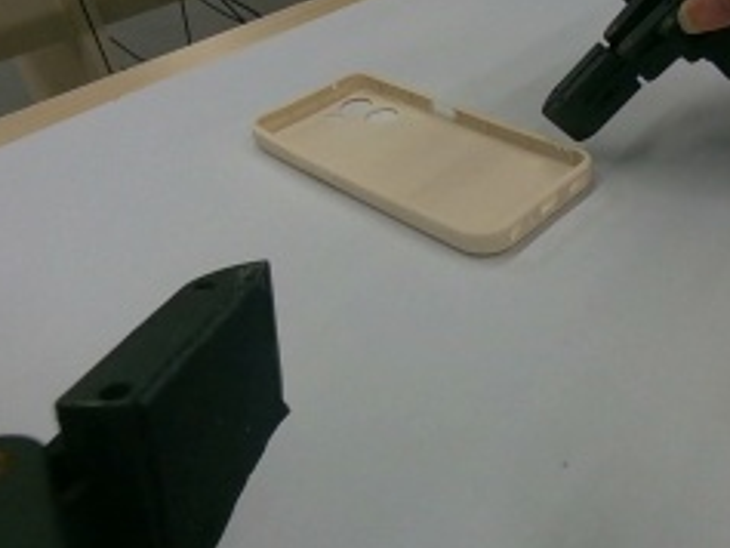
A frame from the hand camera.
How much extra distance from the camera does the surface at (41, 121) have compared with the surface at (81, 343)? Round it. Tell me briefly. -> Roughly 21 cm farther from the camera.
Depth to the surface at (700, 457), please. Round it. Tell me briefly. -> Roughly 18 cm from the viewpoint.
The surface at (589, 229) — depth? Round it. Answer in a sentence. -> The surface at (589, 229) sits about 28 cm away.
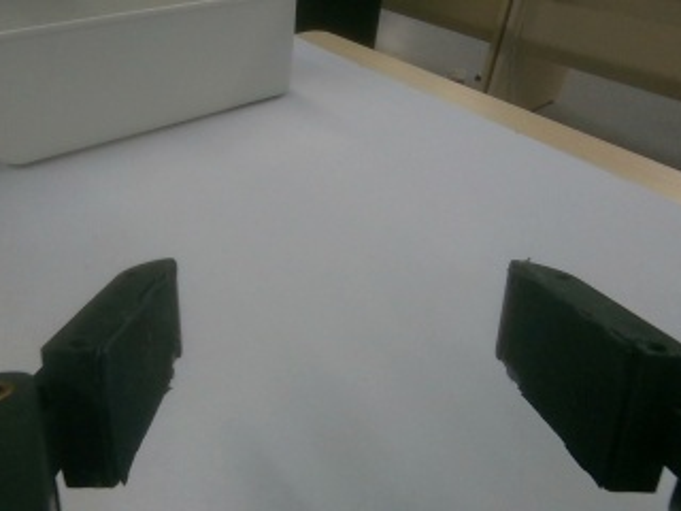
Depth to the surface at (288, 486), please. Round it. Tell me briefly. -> Roughly 18 cm from the viewpoint.
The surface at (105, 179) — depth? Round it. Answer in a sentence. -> The surface at (105, 179) sits about 32 cm away.
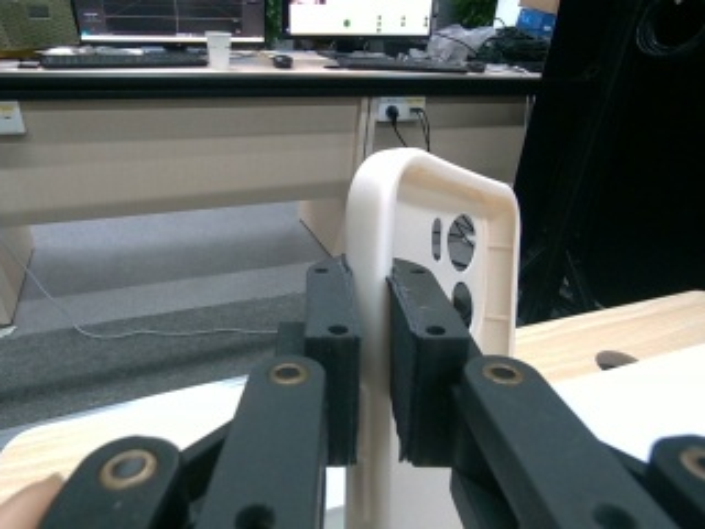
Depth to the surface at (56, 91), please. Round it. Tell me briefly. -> Roughly 95 cm from the viewpoint.
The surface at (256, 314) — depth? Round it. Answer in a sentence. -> The surface at (256, 314) sits about 162 cm away.
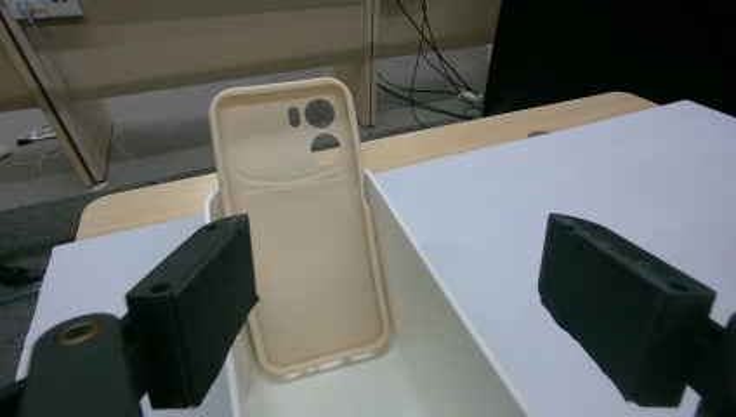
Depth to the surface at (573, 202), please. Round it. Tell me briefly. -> Roughly 38 cm from the viewpoint.
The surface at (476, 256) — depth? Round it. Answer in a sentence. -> The surface at (476, 256) sits about 31 cm away.
